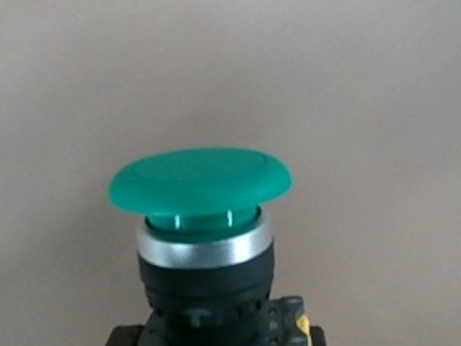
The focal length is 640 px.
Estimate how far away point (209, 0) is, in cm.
27.9
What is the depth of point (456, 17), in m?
0.280
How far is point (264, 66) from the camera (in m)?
0.285
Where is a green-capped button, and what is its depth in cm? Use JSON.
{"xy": [195, 190], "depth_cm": 14.1}
